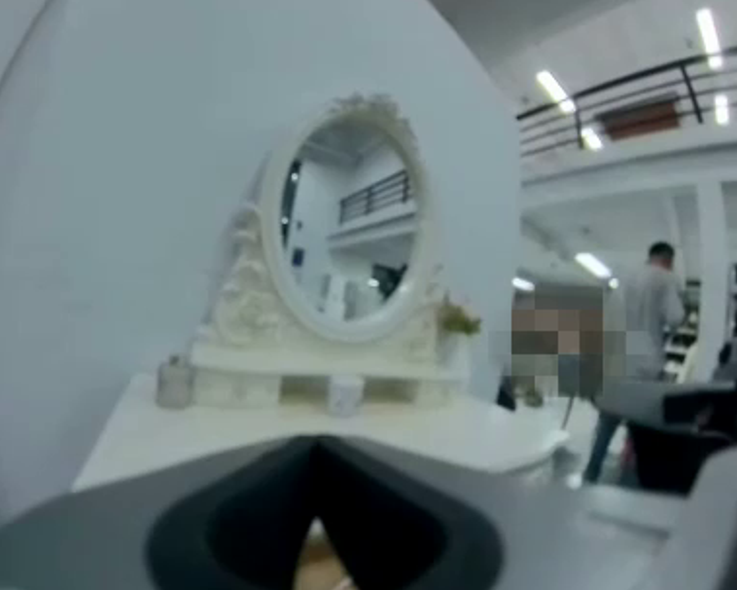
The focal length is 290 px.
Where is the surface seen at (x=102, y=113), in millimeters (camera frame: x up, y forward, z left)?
(408, 414, 563)

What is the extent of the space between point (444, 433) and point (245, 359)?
0.444m

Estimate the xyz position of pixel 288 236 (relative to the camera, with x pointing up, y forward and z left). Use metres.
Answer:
(0.141, 0.673, 0.188)

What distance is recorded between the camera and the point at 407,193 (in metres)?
0.878

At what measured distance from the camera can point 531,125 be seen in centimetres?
328.6

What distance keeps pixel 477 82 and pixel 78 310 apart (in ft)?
5.302

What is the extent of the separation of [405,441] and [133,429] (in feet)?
1.533

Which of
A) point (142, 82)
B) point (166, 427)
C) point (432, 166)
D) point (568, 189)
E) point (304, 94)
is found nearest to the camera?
point (166, 427)

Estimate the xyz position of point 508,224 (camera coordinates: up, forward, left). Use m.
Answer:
(0.292, 1.214, -0.601)

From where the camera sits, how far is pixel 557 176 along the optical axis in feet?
8.906

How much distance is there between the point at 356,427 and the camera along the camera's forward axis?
548 millimetres

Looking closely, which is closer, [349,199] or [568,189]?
[349,199]

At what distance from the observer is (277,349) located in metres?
0.648

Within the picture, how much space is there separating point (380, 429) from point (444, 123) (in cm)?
99.1

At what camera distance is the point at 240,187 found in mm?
601

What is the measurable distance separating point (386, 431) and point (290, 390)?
0.727ft

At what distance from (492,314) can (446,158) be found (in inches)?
23.88

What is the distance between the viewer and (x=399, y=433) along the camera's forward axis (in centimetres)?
56.1

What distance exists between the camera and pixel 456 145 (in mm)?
998

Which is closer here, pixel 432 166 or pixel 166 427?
pixel 166 427

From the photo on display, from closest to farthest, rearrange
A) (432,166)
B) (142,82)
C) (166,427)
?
(166,427)
(142,82)
(432,166)

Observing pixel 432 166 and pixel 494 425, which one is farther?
pixel 432 166

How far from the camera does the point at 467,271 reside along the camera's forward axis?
40.41 inches
